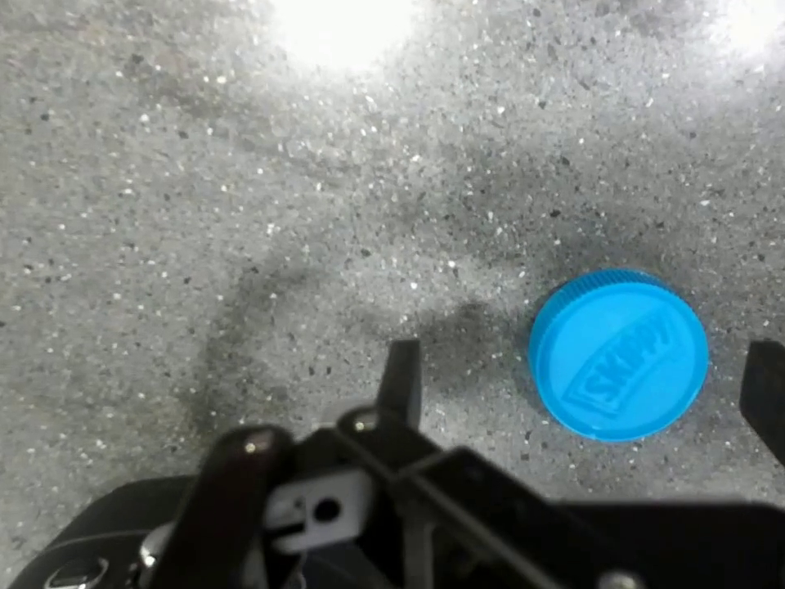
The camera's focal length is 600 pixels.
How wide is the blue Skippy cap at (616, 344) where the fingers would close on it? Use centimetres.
Roughly 7.3 centimetres.
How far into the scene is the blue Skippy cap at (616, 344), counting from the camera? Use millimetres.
Its depth is about 240 millimetres.
